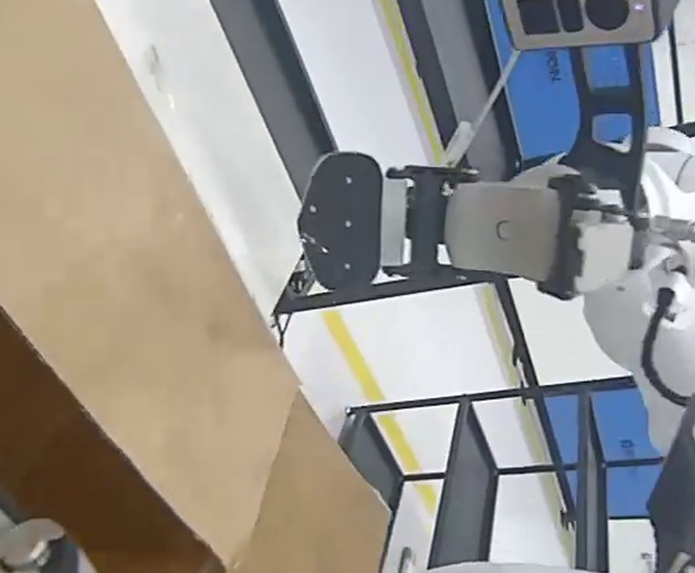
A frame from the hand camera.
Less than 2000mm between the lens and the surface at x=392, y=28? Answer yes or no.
No
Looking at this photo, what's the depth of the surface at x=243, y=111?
Somewhere near 64.1cm.
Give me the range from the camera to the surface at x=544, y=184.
That's 26.9cm.
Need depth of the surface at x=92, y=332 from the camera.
About 21.2cm.
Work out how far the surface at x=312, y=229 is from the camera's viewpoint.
27.0cm or so.
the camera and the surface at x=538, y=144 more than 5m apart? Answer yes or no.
No
